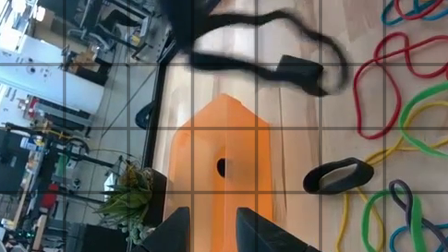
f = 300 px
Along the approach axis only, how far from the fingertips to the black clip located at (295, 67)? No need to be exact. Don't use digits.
twenty-four centimetres
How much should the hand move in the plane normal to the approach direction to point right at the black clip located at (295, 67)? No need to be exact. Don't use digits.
ten centimetres right, then five centimetres up
